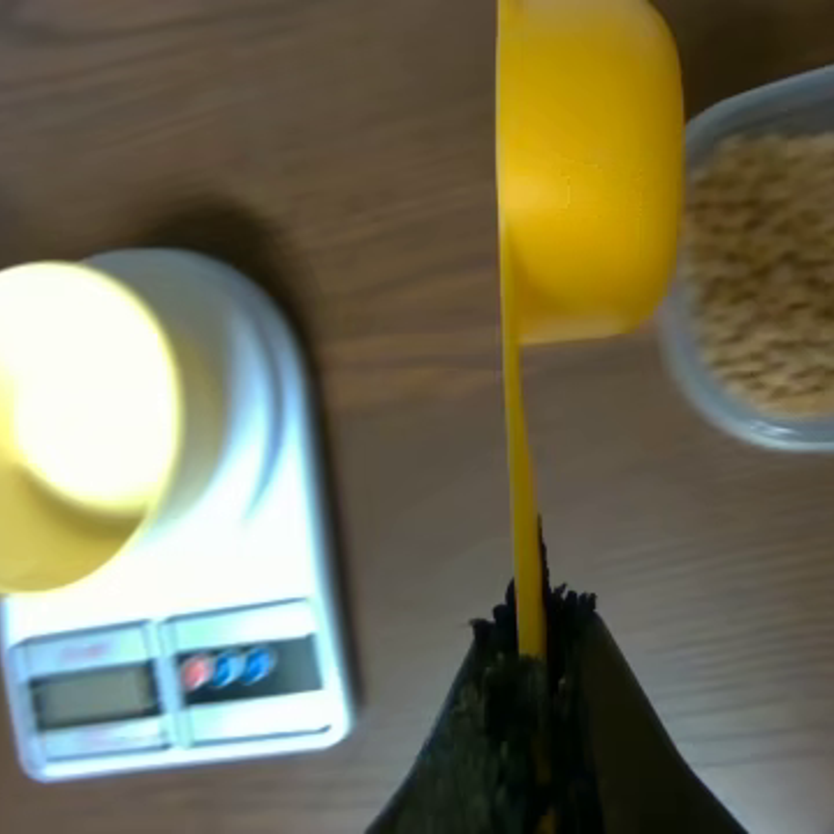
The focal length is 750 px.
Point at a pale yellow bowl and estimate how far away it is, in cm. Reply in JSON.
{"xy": [31, 436], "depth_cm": 30.7}
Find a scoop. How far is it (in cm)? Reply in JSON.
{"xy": [587, 54], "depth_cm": 11.4}
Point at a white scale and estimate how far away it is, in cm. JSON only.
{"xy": [174, 670], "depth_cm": 31.6}
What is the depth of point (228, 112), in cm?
36.1
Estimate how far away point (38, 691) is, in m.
0.326
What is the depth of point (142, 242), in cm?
36.2
